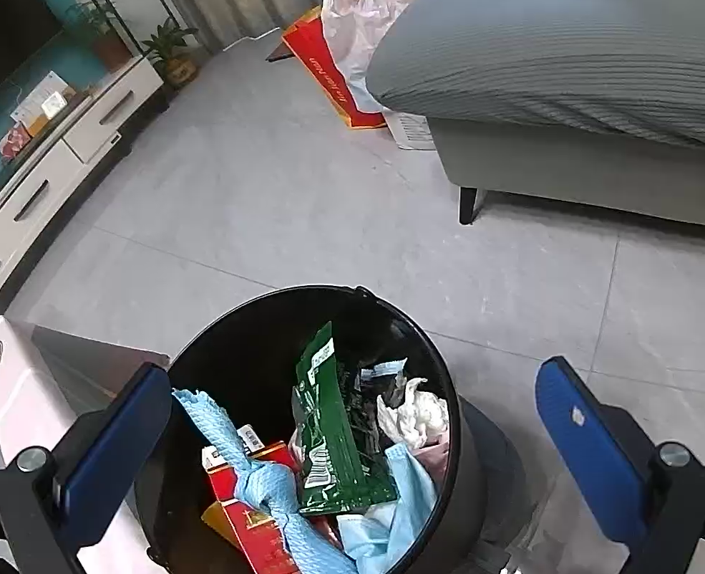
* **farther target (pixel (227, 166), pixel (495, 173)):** pixel (227, 166)
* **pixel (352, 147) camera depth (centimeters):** 113.3
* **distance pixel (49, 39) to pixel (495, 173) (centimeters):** 221.6
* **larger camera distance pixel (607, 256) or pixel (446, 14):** pixel (607, 256)
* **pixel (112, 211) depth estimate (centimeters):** 156.8
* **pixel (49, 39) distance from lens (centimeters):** 155.3
